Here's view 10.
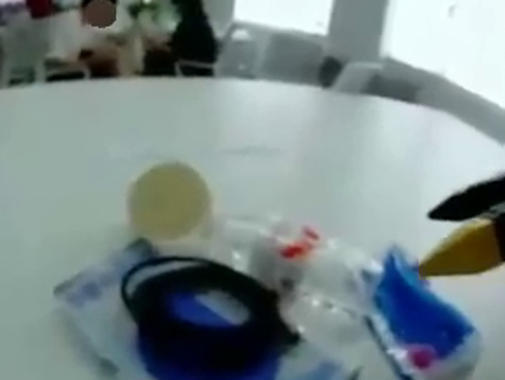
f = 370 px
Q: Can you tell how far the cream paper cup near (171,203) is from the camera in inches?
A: 12.2 in
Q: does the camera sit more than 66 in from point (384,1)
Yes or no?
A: Yes
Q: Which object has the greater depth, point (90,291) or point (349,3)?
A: Point (349,3)
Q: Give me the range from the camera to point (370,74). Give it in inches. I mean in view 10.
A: 61.8 in
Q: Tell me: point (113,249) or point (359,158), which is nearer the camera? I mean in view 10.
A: Point (113,249)
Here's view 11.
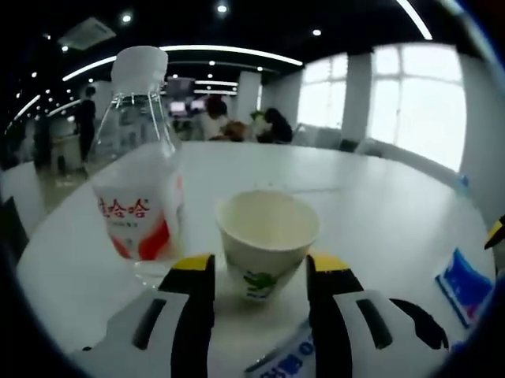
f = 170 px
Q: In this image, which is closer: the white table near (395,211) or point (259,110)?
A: The white table near (395,211)
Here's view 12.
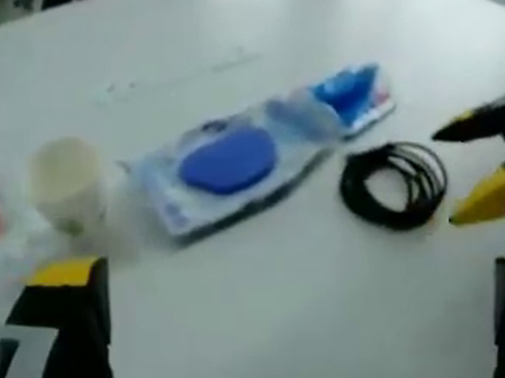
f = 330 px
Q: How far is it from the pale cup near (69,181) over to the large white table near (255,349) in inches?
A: 7.1 in
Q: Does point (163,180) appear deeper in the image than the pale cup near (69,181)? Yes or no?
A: Yes
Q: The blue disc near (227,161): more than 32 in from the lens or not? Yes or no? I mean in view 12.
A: No
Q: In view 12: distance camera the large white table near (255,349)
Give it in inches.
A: 8.8 in
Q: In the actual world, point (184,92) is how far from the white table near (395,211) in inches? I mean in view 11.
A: 127.3 in
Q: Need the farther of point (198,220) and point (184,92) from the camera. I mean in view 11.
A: Point (184,92)
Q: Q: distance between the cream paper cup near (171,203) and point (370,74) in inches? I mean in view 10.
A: 59.0 in
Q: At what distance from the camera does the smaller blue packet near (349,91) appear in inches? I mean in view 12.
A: 16.1 in
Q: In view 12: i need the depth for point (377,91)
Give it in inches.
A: 17.9 in
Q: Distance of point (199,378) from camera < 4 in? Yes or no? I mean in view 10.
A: No
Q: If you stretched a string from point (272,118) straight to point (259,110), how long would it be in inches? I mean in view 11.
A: 38.6 in
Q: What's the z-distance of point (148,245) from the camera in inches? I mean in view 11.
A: 2.7 in
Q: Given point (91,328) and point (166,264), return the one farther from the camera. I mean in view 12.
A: Point (166,264)
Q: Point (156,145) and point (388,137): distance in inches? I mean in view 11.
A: 108.6 in
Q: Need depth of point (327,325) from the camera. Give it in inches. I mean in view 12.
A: 9.3 in
